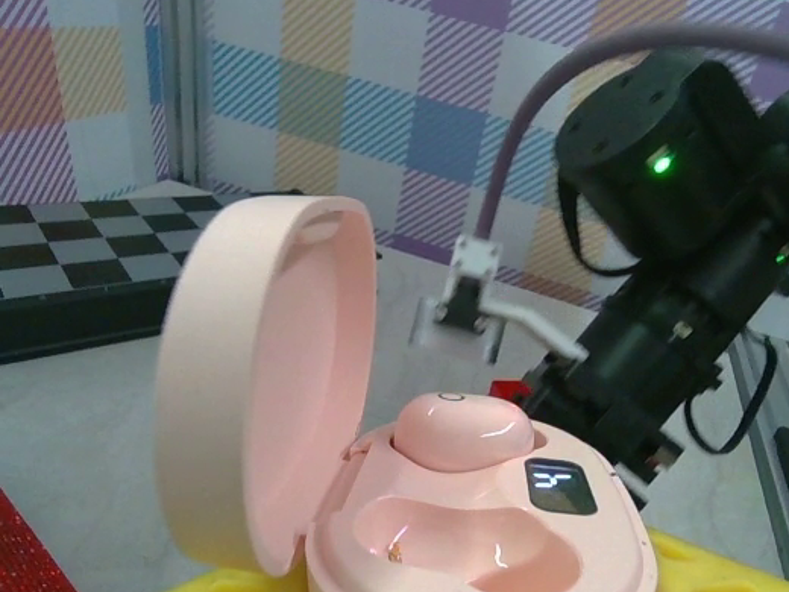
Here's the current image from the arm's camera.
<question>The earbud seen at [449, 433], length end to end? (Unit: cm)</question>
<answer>It's 2 centimeters long.</answer>
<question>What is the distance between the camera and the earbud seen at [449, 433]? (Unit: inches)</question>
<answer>Its depth is about 3 inches.</answer>
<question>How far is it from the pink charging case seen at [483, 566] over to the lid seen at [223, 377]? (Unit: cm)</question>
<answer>I'd say 4 centimeters.</answer>
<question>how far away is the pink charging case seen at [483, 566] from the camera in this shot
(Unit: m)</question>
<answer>Depth: 0.07 meters.</answer>
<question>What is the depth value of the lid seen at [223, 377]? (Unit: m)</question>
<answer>Somewhere near 0.06 meters.</answer>
